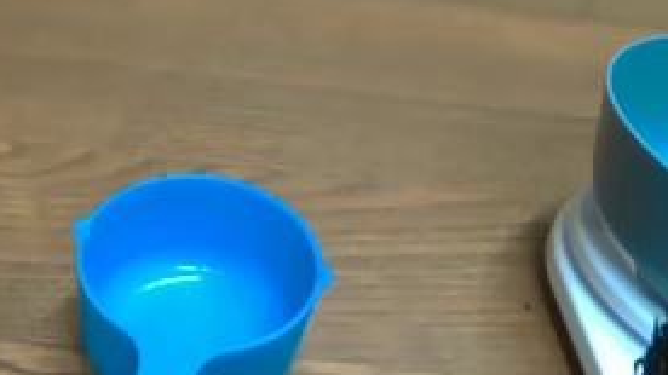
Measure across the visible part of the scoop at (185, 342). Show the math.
True size ≈ 7.2 cm
Edge pixels: (86, 343), (302, 341)
Size in pixels = √((302 - 86)² + (343 - 341)²) = 216 px
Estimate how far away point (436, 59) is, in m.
0.542
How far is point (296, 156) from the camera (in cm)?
41.9
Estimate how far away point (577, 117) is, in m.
0.499
